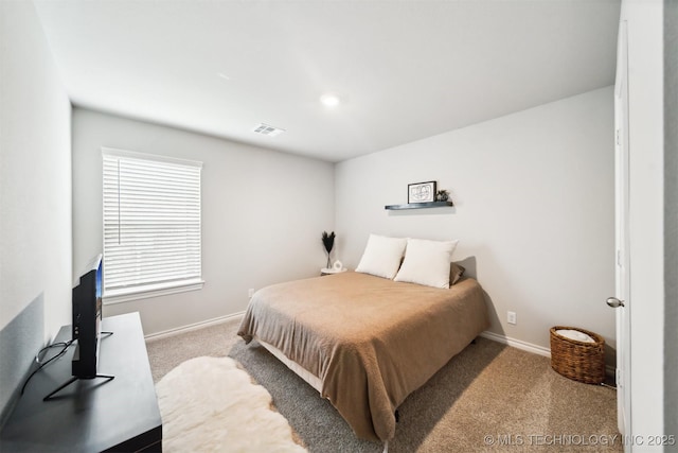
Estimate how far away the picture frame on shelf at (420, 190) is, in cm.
334.2
